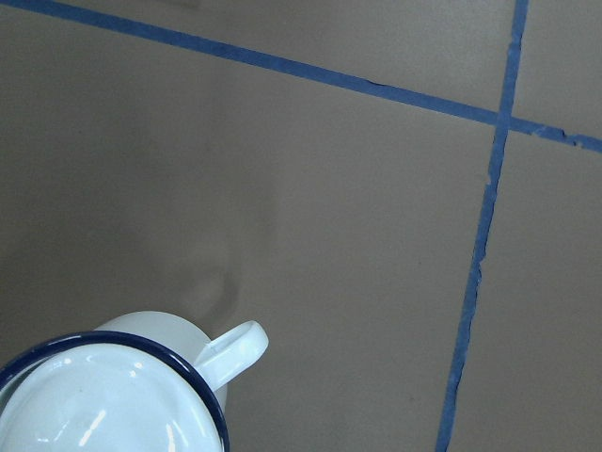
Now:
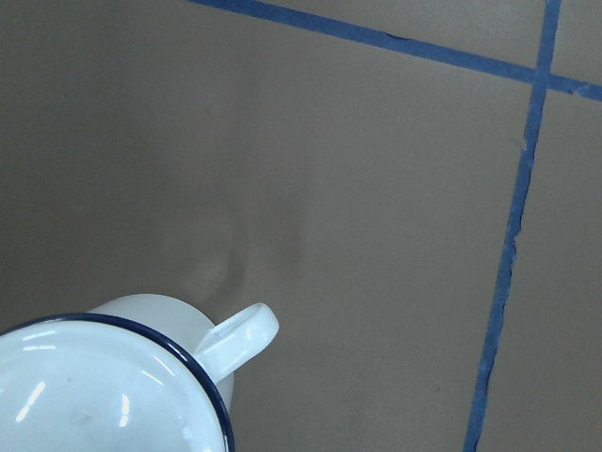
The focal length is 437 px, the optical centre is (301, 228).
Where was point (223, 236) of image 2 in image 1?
[218, 260]
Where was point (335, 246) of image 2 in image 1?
[319, 269]
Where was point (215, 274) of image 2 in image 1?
[211, 294]
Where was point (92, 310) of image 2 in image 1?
[103, 325]
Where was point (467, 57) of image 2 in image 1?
[438, 102]
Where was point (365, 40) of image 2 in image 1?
[347, 85]
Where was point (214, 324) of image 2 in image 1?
[211, 339]
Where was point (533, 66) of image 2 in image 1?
[496, 110]
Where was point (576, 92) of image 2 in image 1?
[534, 133]
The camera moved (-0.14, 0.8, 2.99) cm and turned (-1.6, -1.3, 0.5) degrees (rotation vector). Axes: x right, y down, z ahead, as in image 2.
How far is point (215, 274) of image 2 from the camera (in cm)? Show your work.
In image 1: (211, 294)
Lens distortion: small
Without the rotation = (211, 294) rotated by (1.6, 1.3, -0.5) degrees = (222, 282)
Disparity in y = 282 - 274 = 8 px, too small to triangulate
Estimated depth ≈ 25.5 cm
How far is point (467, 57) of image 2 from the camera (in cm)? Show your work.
In image 1: (438, 102)
Lens distortion: small
Without the rotation = (438, 102) rotated by (1.6, 1.3, -0.5) degrees = (449, 86)
Disparity in y = 86 - 57 = 29 px
Pixels from centre = 86 - 228 = -142 px
Depth = (focal length * move down - pixels from centre * move ahead) / disparity = (437 * 0.8 - (-142) * 2.99) / 29 = (349.6 - (-424.58)) / 29 = 774.18 / 29 = 26.7 cm
